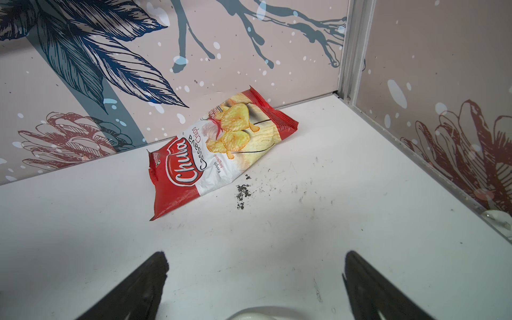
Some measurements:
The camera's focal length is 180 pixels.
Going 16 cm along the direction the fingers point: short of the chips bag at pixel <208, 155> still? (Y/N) Y
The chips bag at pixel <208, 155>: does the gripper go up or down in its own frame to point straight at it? down
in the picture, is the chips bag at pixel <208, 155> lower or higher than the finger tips higher
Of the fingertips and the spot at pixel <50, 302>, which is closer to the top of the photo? the fingertips
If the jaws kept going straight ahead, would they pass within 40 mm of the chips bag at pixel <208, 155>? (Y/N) N
